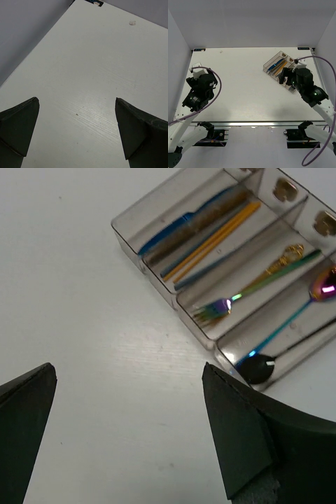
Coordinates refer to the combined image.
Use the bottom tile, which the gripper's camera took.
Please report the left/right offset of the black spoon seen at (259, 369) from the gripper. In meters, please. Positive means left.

-0.162

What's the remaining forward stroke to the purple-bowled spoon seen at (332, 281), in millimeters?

213

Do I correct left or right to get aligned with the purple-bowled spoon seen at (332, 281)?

right

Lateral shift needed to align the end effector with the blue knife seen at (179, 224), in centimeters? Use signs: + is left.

-6.7

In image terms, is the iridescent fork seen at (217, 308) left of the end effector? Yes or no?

no

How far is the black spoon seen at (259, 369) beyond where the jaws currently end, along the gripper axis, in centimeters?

11.7

